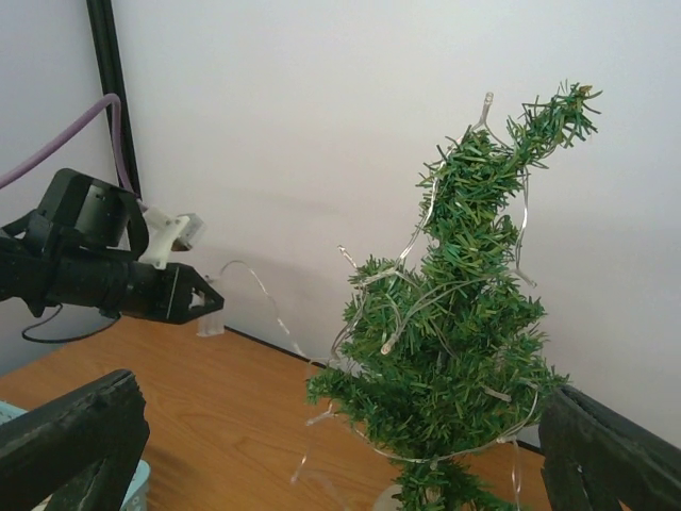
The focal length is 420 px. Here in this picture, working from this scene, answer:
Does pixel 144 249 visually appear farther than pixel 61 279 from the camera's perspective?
Yes

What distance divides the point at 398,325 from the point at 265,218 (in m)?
0.49

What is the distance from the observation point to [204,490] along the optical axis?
507 millimetres

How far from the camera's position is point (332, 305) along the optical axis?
0.71 m

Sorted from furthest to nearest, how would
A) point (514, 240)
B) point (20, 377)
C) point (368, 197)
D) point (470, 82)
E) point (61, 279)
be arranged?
point (20, 377), point (368, 197), point (470, 82), point (61, 279), point (514, 240)

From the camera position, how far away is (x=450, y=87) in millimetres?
502

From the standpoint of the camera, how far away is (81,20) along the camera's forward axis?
2.380 feet

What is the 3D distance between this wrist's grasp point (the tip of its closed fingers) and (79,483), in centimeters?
5.6

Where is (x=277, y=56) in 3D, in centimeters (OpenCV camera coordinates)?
(-9.2, -28.6, 60.3)

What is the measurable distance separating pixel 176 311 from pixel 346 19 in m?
0.42

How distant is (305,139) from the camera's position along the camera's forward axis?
2.055 feet

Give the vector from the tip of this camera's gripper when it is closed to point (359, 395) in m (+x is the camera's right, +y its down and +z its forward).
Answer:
(0.013, 0.074, 0.216)

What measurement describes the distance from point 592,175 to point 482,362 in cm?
31.1

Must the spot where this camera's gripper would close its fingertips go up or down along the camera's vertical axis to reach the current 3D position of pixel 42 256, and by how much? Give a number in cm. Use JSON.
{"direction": "up", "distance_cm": 3.0}

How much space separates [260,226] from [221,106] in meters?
0.21

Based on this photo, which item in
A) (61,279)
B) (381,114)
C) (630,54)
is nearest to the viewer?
(61,279)

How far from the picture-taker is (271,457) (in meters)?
0.56

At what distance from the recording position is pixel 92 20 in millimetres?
736

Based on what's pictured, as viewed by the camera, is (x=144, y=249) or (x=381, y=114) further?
(x=381, y=114)

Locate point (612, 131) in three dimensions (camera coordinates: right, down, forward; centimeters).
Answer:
(29.0, -13.0, 43.8)

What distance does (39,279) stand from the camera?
352 mm

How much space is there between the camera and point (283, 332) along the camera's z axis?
793 mm

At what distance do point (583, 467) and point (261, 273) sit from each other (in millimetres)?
715

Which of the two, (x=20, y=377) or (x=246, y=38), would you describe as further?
(x=20, y=377)

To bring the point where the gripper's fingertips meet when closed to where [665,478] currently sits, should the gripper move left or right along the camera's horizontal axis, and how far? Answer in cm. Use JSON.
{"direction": "right", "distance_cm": 4.5}

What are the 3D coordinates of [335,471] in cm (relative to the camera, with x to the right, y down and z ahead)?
(-0.6, 28.5, 54.2)

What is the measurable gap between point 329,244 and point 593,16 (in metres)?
0.44
